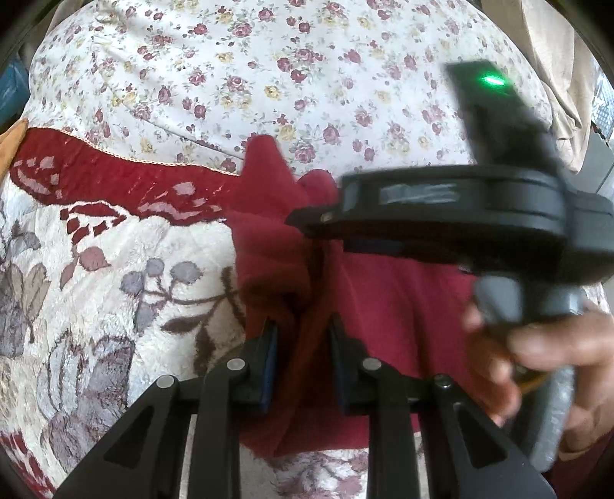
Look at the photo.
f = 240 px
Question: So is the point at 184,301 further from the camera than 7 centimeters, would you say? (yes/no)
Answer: yes

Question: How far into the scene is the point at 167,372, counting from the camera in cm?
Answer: 12.8

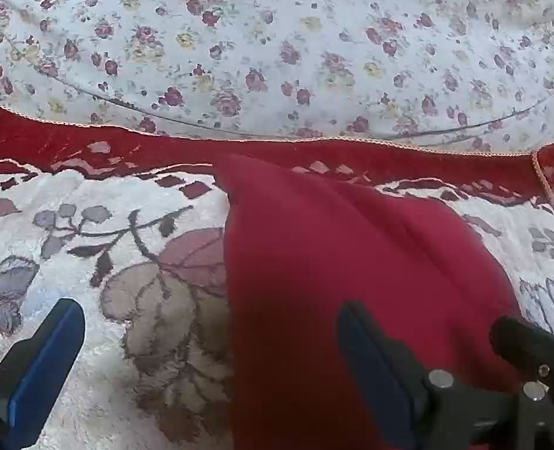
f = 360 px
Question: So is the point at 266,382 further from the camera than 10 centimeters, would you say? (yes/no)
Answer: yes

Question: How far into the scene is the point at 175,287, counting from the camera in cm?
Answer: 25.4

